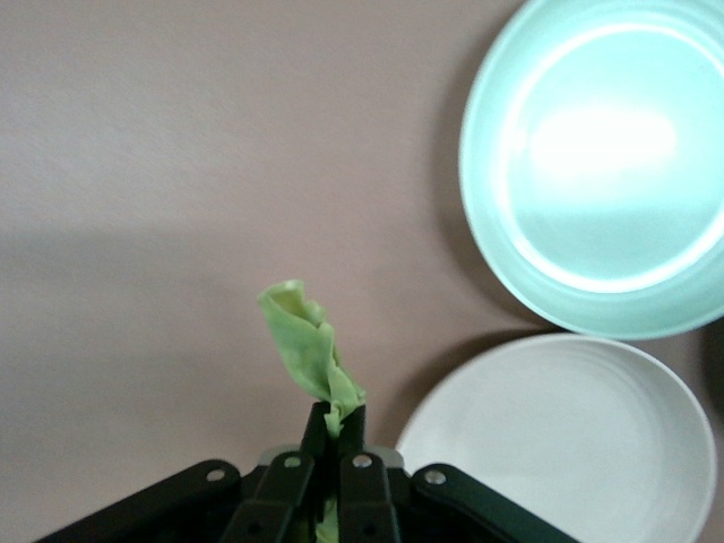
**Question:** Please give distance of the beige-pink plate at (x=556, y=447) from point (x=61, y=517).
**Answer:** 32.2 centimetres.

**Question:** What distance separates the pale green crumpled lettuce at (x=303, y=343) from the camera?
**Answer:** 15.0 centimetres.

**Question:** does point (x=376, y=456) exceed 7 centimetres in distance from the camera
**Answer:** Yep.

